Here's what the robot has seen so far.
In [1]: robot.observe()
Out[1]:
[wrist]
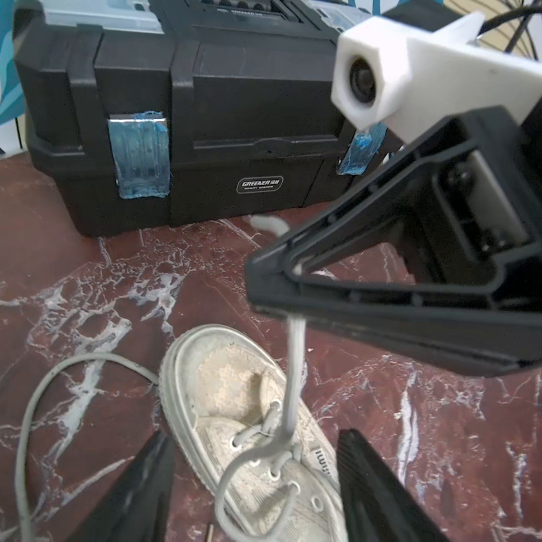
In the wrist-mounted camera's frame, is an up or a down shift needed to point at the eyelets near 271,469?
Down.

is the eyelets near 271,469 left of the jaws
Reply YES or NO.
NO.

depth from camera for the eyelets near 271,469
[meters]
~0.200m.

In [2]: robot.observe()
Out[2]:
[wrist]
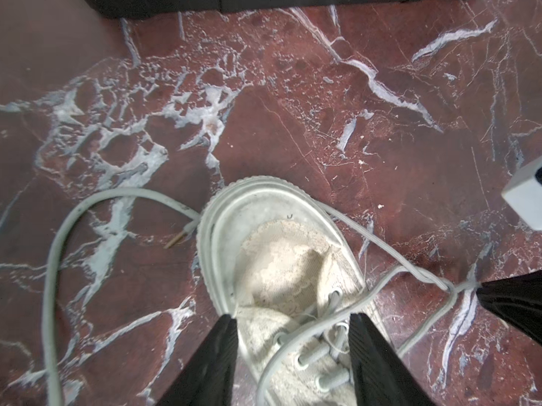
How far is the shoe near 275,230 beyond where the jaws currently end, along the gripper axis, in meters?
~0.061m.

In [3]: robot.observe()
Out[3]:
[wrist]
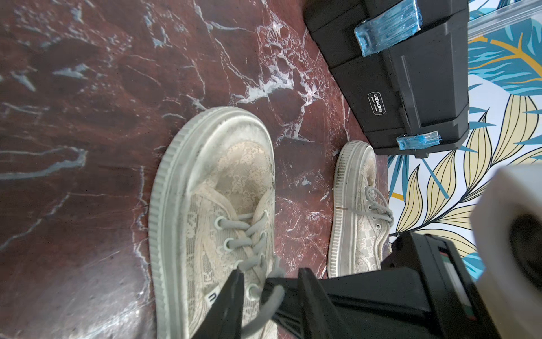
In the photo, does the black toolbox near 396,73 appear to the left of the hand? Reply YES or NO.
NO.

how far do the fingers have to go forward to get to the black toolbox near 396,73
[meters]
~0.274m.

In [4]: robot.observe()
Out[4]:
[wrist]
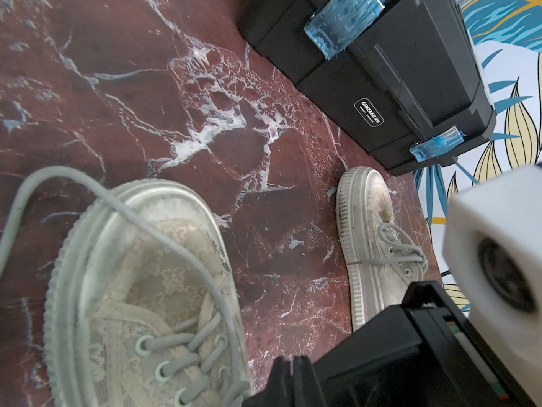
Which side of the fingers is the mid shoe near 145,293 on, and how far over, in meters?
0.080m left.

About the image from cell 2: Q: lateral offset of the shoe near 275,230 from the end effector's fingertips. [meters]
0.010m left.

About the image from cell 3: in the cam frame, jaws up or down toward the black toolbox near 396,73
Up.

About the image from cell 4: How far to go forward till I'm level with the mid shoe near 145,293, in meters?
~0.048m.

